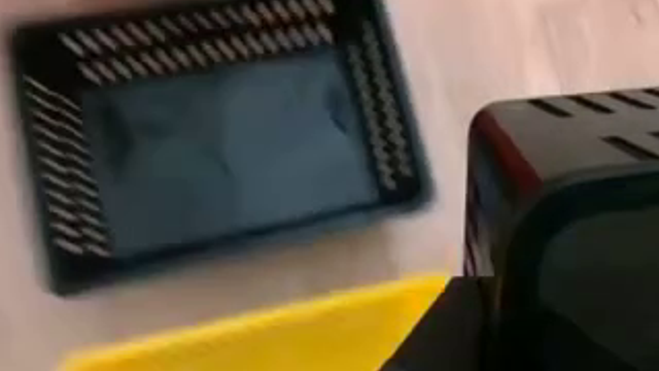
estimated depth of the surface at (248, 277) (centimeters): 31.8
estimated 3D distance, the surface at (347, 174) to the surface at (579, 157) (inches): 9.5
